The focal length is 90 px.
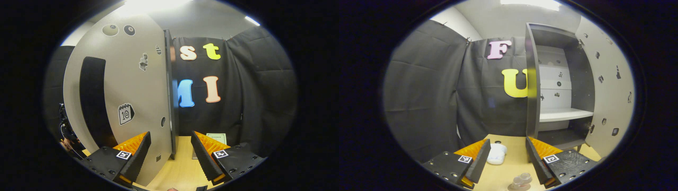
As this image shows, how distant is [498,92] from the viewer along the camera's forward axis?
0.857m

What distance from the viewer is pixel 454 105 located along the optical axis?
80.1 cm

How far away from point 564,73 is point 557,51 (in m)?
0.260

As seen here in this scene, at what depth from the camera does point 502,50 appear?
2.924 ft

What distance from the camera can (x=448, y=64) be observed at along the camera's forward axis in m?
0.695

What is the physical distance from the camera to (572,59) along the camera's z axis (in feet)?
1.610

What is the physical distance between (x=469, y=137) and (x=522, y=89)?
3.118 feet

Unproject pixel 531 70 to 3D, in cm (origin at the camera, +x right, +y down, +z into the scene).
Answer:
(12.7, -16.5, 42.6)

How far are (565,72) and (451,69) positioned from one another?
45.71 inches

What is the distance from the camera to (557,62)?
61.1 cm

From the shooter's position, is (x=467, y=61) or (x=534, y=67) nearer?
(x=534, y=67)

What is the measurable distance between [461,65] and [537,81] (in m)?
0.987

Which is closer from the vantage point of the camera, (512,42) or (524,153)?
(524,153)

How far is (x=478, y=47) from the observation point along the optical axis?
916 millimetres

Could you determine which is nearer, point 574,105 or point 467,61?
point 574,105

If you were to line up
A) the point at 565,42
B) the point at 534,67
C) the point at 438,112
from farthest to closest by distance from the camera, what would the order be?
1. the point at 438,112
2. the point at 565,42
3. the point at 534,67

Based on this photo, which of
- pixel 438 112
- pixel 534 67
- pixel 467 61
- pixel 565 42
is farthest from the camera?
pixel 467 61

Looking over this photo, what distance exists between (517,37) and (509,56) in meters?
0.417

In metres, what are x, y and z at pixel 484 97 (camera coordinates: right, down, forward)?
(-0.249, 0.009, 0.874)

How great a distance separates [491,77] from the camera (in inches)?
34.52

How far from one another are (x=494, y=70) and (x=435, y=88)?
658 millimetres

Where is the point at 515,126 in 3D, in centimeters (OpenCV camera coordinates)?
(7.7, 34.4, 81.5)

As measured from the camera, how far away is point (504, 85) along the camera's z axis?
84.9 centimetres
